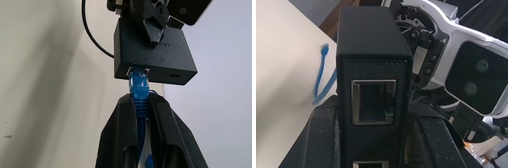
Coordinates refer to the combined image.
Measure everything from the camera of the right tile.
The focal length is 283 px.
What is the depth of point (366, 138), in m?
0.084
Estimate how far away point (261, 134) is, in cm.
27.9
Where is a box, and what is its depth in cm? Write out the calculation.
Pixel: (373, 104)
Opposite edges: (338, 106), (407, 106)
Apparent span = 407 − 338 = 69 px
Actual span ≈ 1.9 cm
Depth = focal length × actual span ÷ apparent span = 283 × 1.9 ÷ 69 = 7.8 cm
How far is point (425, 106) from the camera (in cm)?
8.4
